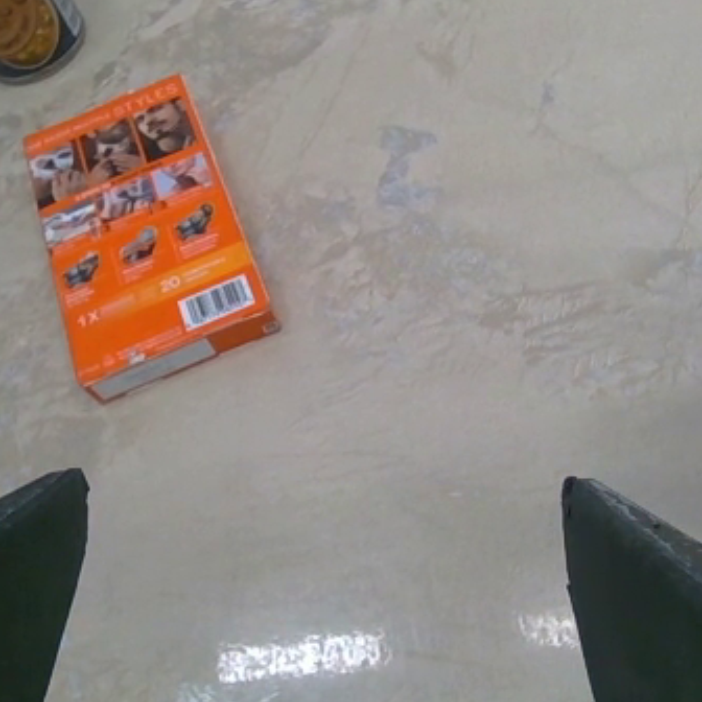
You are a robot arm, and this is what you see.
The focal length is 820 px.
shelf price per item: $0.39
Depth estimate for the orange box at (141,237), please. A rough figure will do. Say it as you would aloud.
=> Forty-two centimetres.
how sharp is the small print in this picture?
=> blurry and hard to read
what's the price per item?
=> $0.39 per item
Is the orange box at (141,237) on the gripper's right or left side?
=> Left.
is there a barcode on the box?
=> yes, there's a barcode printed on it.
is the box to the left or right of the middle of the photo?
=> left
